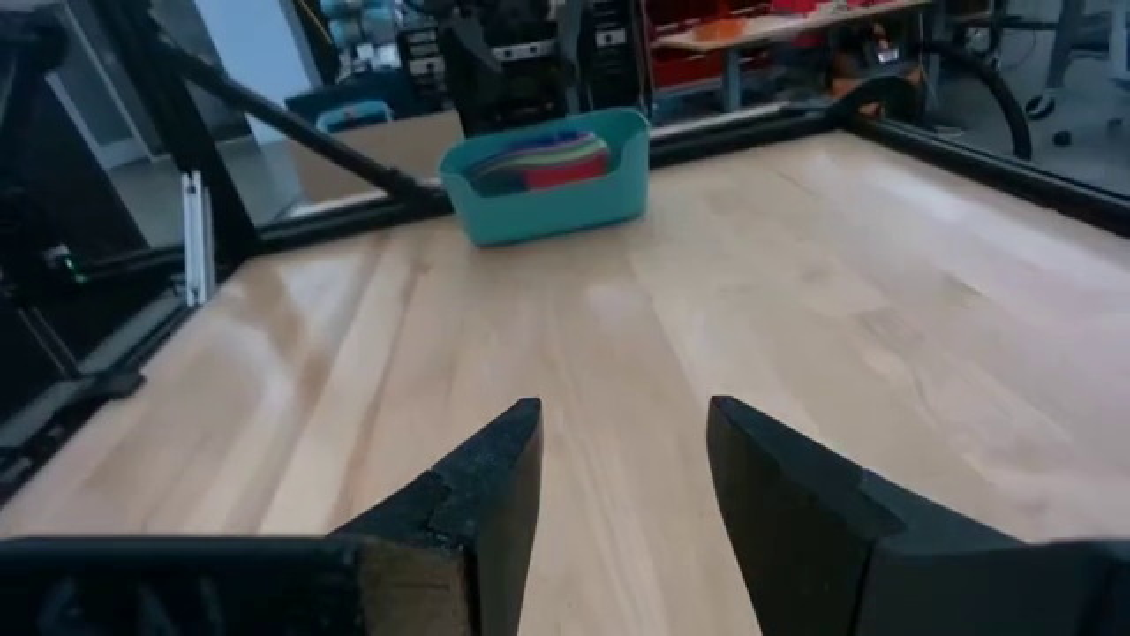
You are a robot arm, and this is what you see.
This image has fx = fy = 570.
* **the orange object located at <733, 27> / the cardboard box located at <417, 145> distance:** 163 cm.
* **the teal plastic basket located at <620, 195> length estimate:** 18 cm.
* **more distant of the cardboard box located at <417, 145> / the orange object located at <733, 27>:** The orange object.
